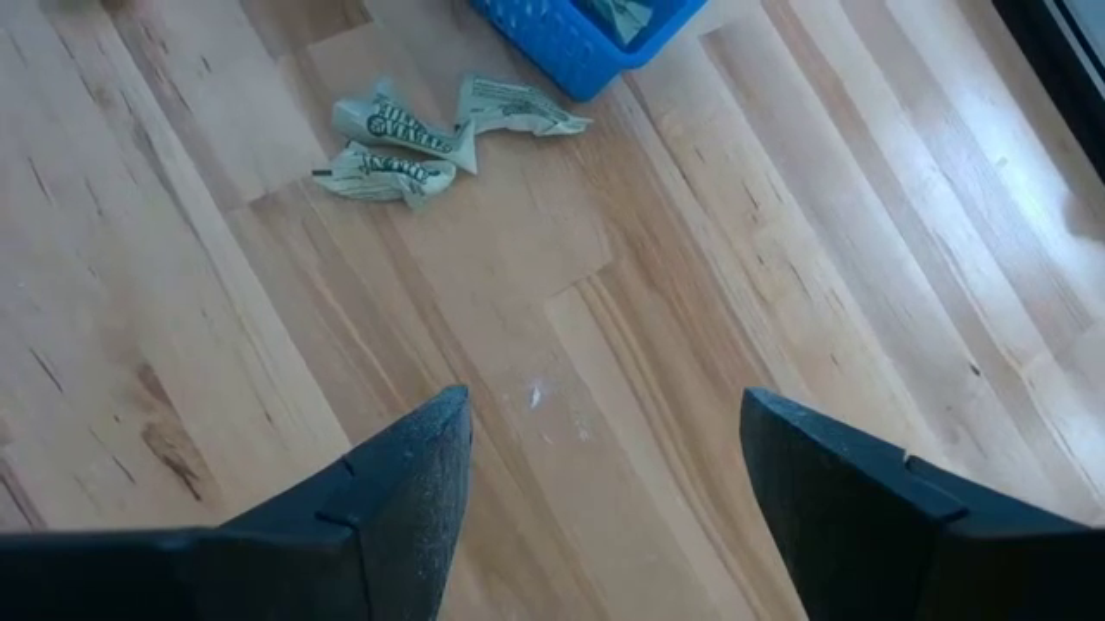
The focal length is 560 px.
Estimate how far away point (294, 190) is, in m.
0.21
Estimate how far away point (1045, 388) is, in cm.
28.3
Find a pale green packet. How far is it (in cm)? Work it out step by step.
Location: (496, 106)
Endpoints: (460, 101), (585, 126)
Size in pixels = sqrt((585 - 460)^2 + (126 - 101)^2) = 127 px
True size: about 5.3 cm
Depth = focal length * true size / size in pixels = 560 * 5.3 / 127 = 23.4 cm
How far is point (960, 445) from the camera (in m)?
0.27
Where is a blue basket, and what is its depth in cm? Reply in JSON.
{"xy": [546, 26], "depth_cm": 22.0}
